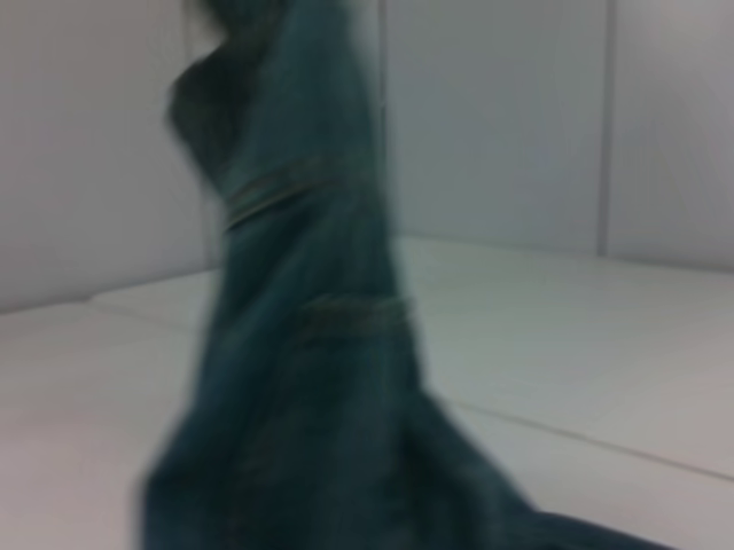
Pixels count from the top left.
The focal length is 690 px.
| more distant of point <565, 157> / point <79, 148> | point <565, 157> |
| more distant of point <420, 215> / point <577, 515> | point <420, 215> |
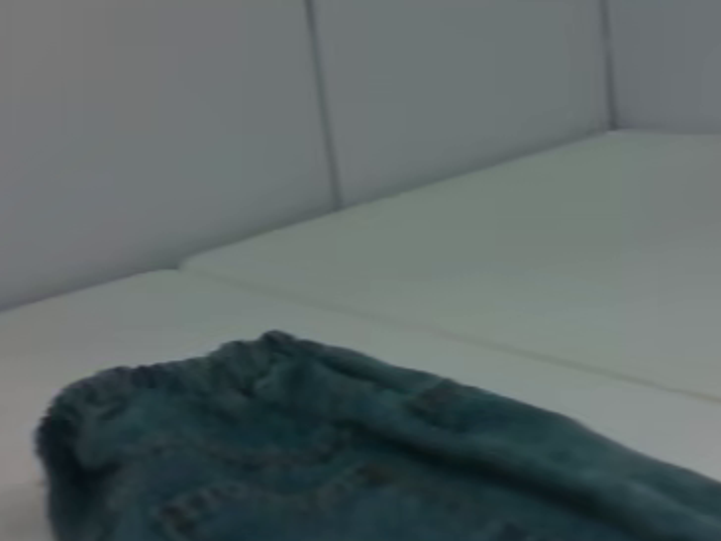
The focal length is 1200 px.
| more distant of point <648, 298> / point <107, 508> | point <648, 298> |
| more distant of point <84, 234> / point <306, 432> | point <84, 234> |
